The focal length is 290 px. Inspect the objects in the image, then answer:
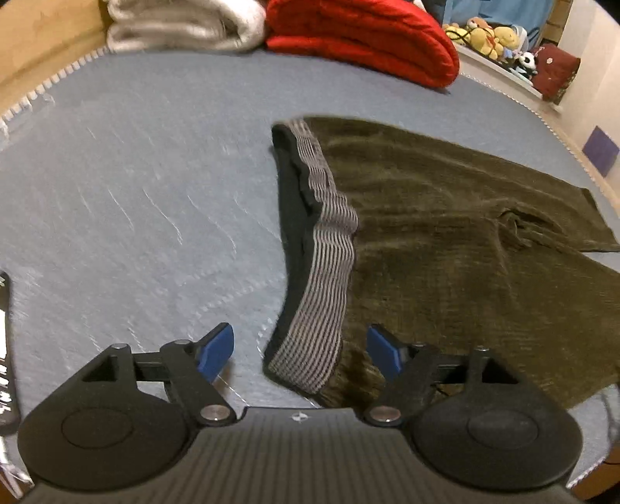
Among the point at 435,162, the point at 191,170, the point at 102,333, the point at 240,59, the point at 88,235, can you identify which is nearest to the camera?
the point at 102,333

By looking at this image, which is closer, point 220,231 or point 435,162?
point 220,231

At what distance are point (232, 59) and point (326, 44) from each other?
27.0 cm

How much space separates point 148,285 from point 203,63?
2.048 ft

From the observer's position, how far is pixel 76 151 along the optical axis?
310mm

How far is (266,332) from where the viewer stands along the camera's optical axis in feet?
0.70

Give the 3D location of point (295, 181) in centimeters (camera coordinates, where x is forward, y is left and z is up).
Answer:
(29.2, 0.7, 8.2)

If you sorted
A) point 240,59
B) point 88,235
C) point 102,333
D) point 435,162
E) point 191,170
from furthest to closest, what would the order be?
point 240,59 → point 435,162 → point 191,170 → point 88,235 → point 102,333

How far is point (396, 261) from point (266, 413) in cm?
20.1

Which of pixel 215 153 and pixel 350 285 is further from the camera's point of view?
pixel 215 153

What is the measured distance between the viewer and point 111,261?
22.5 cm

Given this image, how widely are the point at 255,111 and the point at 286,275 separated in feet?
1.02

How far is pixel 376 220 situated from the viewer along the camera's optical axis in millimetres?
264

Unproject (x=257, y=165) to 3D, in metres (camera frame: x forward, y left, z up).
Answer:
(0.330, 0.053, 0.114)

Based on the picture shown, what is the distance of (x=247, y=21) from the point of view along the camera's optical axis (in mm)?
546

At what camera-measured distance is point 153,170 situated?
30.3 cm

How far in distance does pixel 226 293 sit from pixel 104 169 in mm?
251

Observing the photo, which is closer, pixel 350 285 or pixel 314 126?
pixel 350 285

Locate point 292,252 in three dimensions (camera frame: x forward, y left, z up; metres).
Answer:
(0.252, 0.008, 0.007)

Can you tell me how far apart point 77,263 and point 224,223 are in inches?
6.16

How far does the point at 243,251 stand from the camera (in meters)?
0.25

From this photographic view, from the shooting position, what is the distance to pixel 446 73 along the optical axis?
64.6cm

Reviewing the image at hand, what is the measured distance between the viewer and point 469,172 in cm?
39.5
